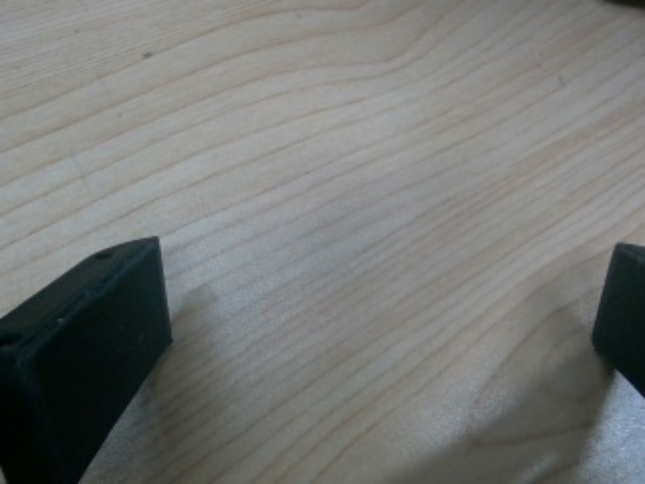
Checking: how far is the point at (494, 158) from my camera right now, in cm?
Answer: 11.4 centimetres.
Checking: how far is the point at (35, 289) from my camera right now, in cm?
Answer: 10.3 centimetres.
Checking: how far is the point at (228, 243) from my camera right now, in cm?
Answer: 10.6 centimetres.
